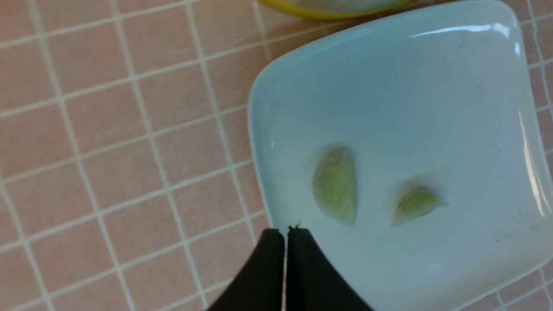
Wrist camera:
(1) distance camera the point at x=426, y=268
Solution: Close to 33.8 centimetres.
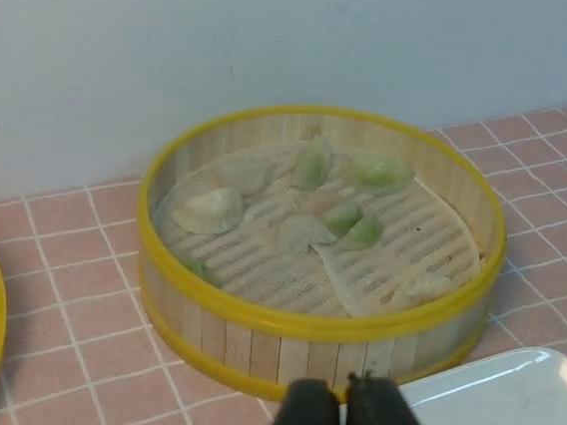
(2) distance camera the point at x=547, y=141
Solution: Close to 86.8 centimetres.
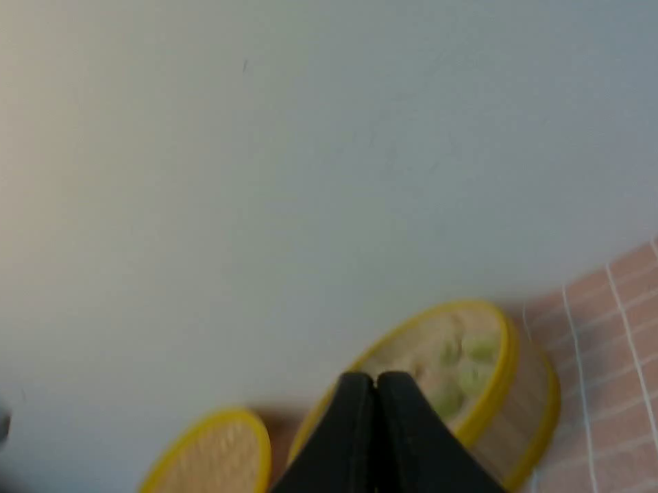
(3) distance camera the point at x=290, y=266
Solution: Close to 69.6 centimetres.
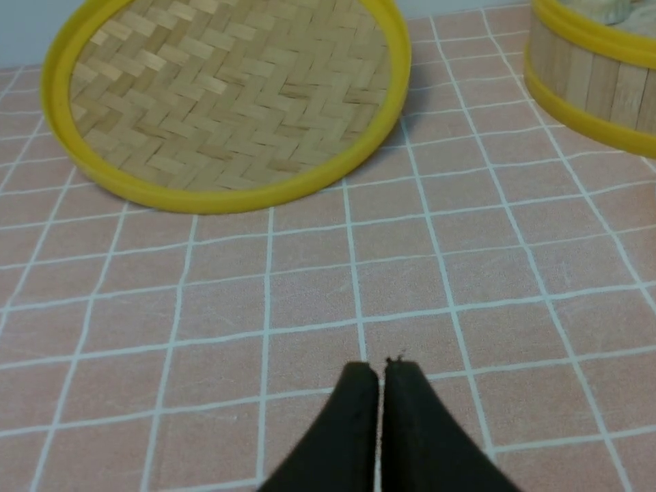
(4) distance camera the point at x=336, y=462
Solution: Close to 7.9 centimetres.
